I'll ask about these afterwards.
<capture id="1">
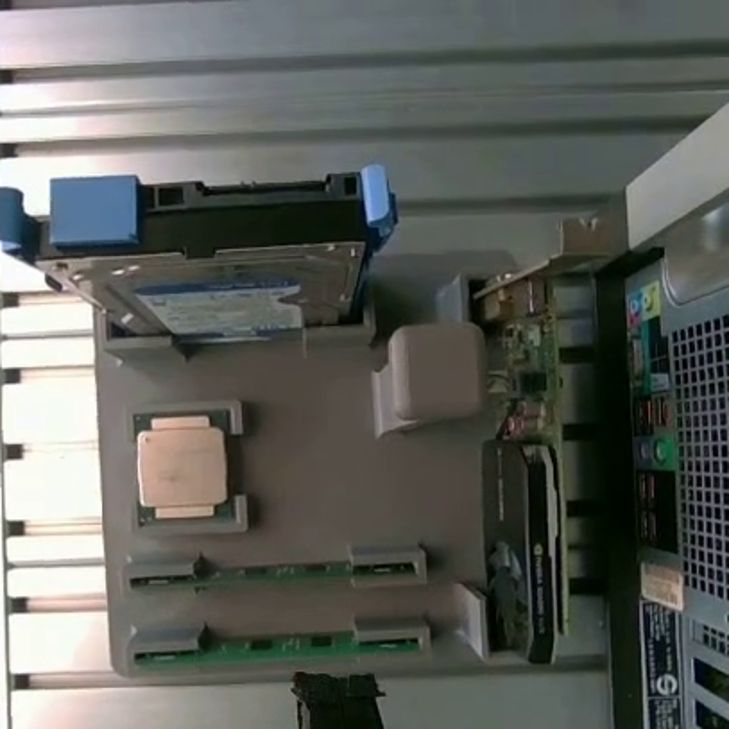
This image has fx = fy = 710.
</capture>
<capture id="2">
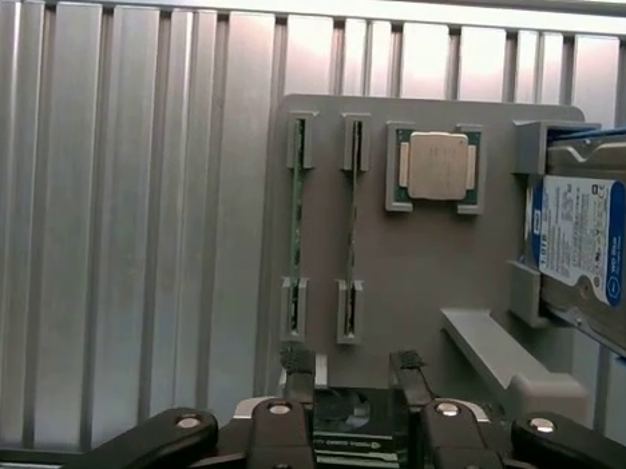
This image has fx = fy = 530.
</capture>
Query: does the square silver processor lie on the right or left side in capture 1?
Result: left
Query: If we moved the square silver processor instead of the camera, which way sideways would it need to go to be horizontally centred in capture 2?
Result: left
